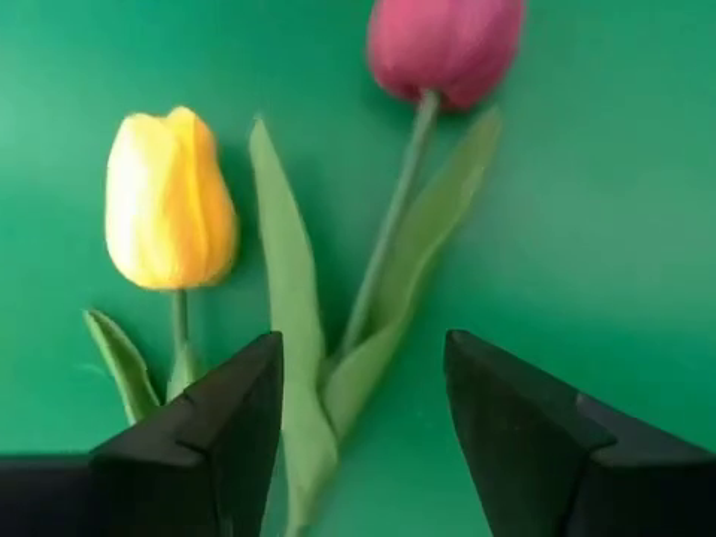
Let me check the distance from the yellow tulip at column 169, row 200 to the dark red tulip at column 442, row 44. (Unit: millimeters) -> 79
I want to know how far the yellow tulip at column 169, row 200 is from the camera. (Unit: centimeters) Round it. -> 13
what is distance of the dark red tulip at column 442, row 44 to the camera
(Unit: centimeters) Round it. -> 11
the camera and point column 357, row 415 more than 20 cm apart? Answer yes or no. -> no
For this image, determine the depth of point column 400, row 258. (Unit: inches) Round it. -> 5
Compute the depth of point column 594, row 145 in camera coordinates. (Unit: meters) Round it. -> 0.13
